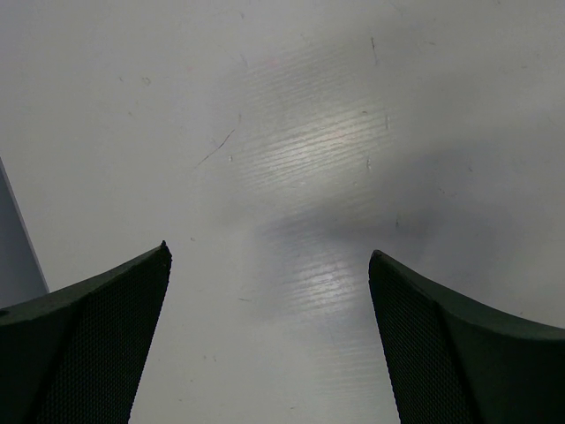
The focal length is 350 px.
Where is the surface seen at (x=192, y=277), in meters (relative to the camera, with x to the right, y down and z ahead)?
(-0.066, 0.047, 0.254)

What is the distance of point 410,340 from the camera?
0.100 meters

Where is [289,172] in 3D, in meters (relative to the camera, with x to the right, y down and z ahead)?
(0.005, -0.027, 0.223)

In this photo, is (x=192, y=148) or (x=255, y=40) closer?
(x=255, y=40)

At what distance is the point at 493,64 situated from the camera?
0.184 m

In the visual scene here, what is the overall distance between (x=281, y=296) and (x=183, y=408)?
0.133m

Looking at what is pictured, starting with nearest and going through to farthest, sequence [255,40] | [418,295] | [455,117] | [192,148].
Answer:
[418,295], [455,117], [255,40], [192,148]

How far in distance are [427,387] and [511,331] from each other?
3.3 cm

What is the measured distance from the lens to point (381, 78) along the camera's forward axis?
20.0cm

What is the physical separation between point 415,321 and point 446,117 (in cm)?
14.1

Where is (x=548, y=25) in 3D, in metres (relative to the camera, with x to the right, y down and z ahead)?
(0.137, -0.097, 0.175)

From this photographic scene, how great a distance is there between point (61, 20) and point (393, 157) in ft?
0.845

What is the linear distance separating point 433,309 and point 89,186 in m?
0.265

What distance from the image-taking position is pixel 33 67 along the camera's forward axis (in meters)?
0.265

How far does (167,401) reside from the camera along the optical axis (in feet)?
0.914

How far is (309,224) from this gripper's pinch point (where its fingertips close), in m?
0.080

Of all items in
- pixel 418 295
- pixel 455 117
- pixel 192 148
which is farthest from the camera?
pixel 192 148

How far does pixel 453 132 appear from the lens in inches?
7.64

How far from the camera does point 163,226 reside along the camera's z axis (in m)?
0.254

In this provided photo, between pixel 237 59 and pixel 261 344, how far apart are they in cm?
19.5

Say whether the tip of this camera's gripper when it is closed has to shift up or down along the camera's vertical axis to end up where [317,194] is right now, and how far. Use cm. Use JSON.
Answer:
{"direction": "up", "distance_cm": 3.0}

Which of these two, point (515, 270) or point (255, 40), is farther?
point (255, 40)

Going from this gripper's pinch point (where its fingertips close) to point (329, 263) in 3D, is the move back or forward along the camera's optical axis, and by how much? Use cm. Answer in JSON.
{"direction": "forward", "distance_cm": 7.6}

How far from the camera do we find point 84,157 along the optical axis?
0.264 meters

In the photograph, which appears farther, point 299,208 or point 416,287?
point 299,208

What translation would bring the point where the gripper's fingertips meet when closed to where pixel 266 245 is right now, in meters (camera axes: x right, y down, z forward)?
(-0.004, 0.003, 0.086)

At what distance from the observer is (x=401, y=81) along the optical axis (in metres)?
0.197
